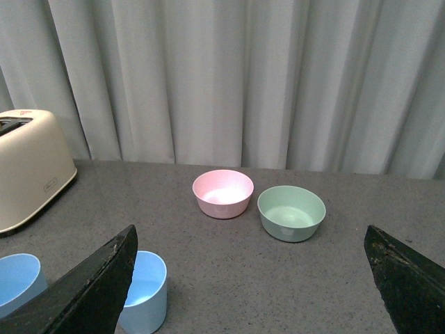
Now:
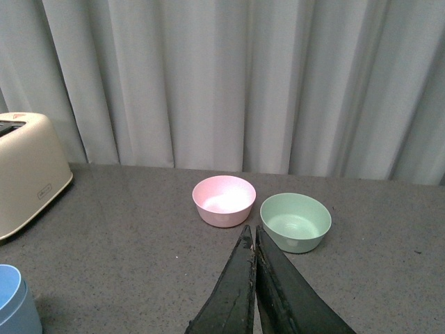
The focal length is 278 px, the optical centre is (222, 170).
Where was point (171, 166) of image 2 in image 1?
[172, 162]
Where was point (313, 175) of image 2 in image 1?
[309, 169]
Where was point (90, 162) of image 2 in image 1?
[93, 158]
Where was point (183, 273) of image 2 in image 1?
[184, 261]
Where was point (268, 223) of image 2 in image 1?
[265, 214]
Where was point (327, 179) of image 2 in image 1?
[323, 174]
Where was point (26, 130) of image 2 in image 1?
[32, 126]
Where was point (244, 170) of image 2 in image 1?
[243, 165]
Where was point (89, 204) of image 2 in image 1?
[93, 198]
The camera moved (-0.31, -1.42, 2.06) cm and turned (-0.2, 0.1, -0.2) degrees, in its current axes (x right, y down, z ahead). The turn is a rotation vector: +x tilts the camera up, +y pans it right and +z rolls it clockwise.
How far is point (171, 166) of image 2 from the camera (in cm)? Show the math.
In image 1: (172, 162)
Lens distortion: small
Without the rotation = (172, 162) rotated by (0.2, -0.1, 0.2) degrees = (172, 161)
Parallax in y = 161 - 166 = -5 px, too small to triangulate
Depth by eye ≈ 70.7 cm
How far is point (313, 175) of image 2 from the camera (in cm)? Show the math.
In image 1: (309, 169)
Lens distortion: small
Without the rotation = (309, 169) rotated by (0.2, -0.1, 0.2) degrees = (308, 168)
Parallax in y = 168 - 175 = -7 px, too small to triangulate
Depth by eye ≈ 69.4 cm
